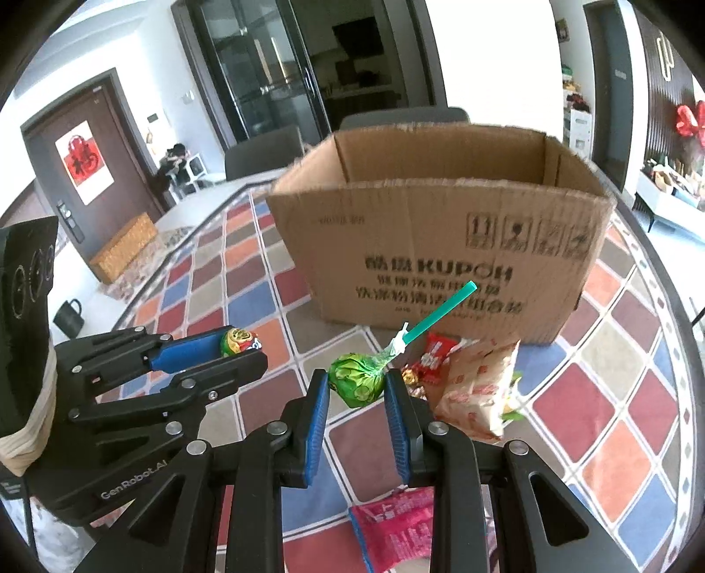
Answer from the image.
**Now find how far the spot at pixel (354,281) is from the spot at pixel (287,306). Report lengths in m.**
0.128 m.

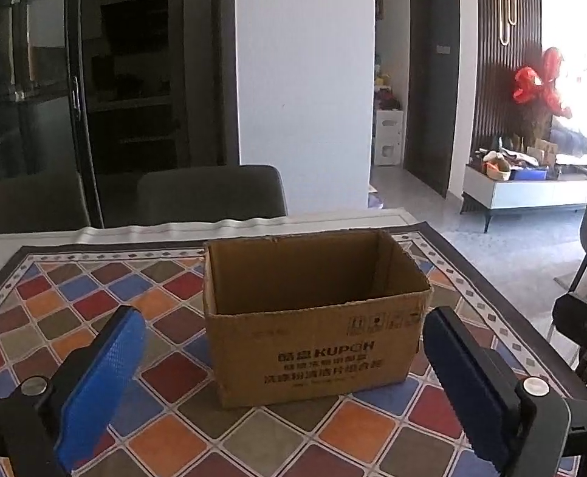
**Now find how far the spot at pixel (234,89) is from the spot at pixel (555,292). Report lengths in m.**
1.993 m.

